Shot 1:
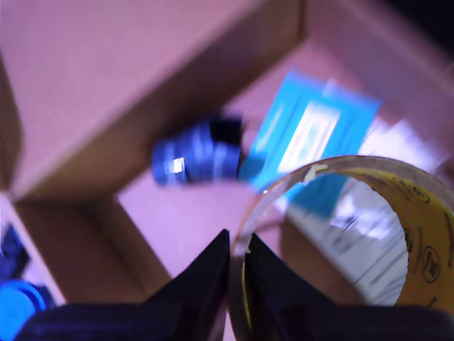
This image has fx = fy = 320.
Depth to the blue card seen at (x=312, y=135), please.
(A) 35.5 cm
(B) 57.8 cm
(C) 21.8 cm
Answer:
C
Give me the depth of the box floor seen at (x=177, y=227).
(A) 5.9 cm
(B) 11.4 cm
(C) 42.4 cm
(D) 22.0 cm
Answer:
D
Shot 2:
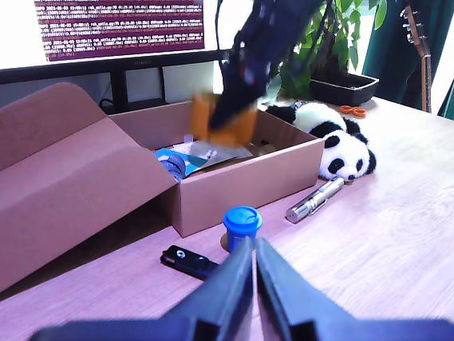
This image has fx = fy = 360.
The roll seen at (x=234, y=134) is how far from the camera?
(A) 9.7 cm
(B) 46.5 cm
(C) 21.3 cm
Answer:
B
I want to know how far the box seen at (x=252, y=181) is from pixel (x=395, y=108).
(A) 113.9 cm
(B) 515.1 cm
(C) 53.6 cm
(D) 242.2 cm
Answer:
C
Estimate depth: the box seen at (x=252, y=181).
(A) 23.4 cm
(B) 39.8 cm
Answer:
B
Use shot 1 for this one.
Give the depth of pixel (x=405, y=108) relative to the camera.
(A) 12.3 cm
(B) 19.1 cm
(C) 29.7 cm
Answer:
B
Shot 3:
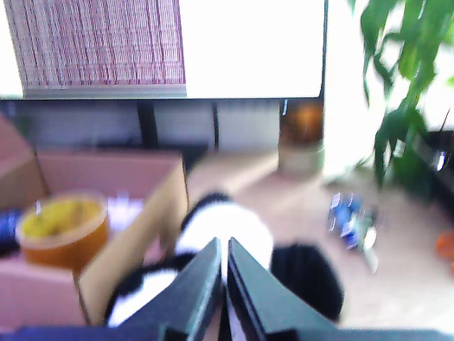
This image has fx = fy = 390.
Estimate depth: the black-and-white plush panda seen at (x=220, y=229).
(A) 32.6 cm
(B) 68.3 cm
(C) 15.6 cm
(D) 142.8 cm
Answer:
A
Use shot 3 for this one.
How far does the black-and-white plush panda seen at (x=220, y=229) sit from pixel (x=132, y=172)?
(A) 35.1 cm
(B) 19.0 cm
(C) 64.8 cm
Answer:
B
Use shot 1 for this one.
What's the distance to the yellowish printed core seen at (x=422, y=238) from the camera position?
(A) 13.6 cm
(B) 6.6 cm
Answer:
A
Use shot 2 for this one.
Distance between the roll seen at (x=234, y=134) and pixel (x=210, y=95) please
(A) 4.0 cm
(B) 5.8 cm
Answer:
B
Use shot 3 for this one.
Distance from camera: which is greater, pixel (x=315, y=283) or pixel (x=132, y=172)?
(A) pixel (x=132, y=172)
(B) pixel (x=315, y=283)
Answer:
A
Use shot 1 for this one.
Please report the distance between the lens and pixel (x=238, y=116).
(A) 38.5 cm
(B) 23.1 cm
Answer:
B
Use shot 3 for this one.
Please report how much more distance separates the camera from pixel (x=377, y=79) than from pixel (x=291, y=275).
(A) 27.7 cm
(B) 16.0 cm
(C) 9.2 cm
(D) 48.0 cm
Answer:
B
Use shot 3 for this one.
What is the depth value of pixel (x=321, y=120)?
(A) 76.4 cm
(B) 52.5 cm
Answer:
B
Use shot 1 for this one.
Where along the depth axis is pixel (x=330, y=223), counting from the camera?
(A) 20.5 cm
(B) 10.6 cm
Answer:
A
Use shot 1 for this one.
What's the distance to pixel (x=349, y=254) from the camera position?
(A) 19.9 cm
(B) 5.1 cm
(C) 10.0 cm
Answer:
A
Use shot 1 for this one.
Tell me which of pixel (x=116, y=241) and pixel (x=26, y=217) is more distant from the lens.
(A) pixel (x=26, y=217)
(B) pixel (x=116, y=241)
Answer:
B
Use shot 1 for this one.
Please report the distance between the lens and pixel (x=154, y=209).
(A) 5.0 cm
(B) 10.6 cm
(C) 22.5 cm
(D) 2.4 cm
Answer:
C
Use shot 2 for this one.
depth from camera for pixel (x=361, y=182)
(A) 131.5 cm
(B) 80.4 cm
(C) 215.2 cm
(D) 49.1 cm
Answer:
D
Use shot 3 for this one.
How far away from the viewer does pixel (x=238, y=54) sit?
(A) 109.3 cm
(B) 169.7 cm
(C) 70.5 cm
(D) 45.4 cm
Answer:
D
